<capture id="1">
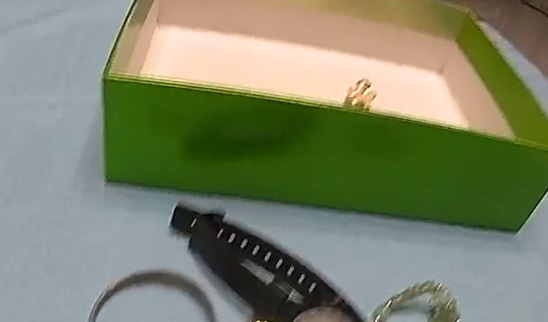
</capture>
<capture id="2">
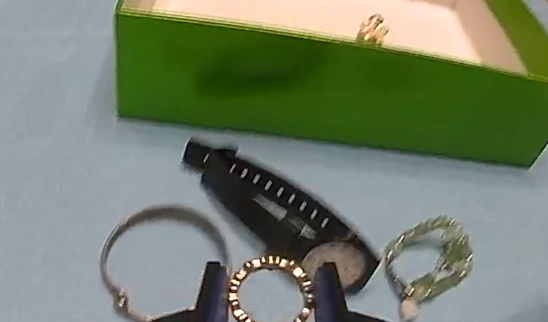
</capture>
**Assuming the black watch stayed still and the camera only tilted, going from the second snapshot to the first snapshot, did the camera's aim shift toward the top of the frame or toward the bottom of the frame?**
toward the top of the frame

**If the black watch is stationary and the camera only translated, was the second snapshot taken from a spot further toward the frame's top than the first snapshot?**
no

